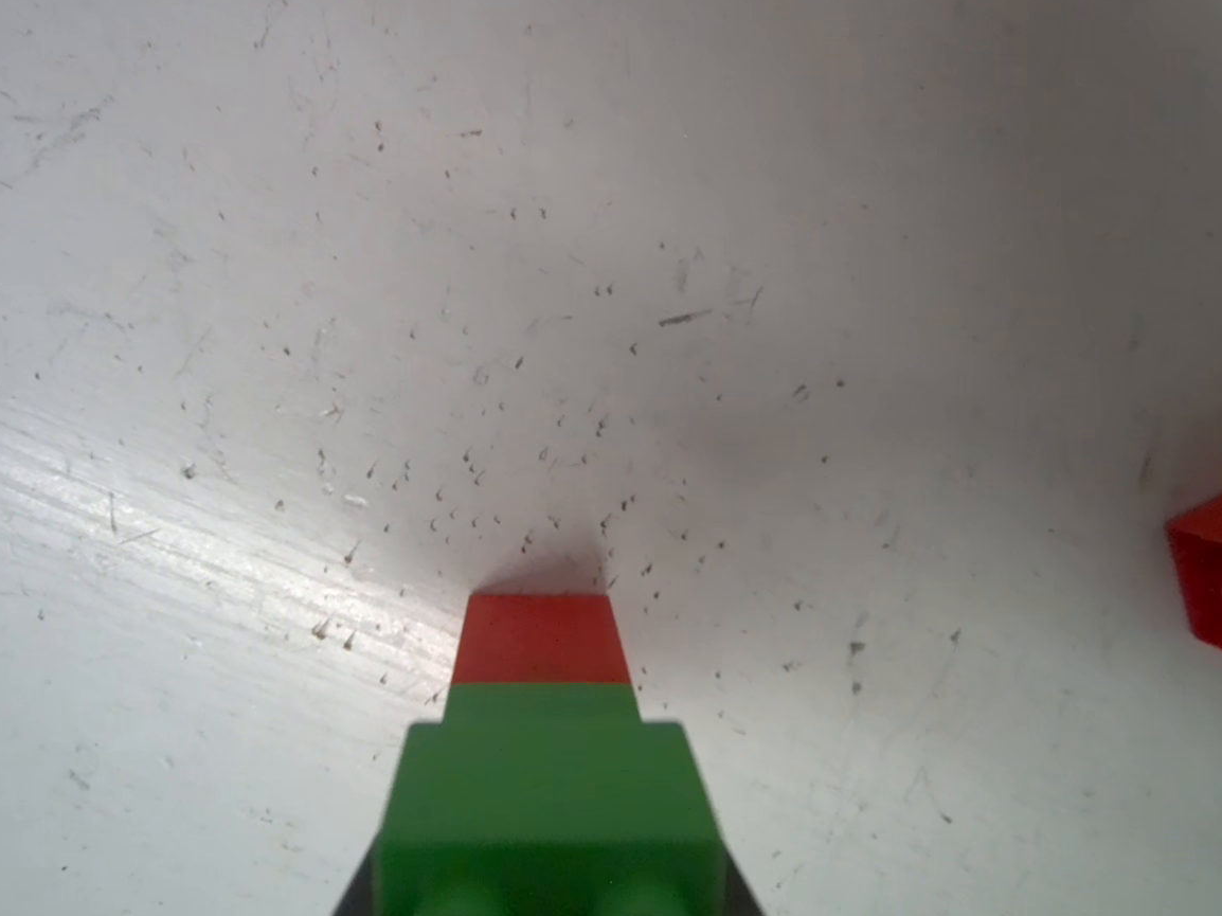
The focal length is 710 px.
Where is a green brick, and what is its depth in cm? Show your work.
Pixel: (549, 842)
Opposite edges: (376, 885), (721, 885)
Size in pixels = 721 - 376 = 345 px
Actual size ~ 3.1 cm
Distance from the camera = focal length * actual size / size in pixels = 710 * 3.1 / 345 = 6.4 cm
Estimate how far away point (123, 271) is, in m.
0.14
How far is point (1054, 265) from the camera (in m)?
0.16
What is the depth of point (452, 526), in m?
0.16
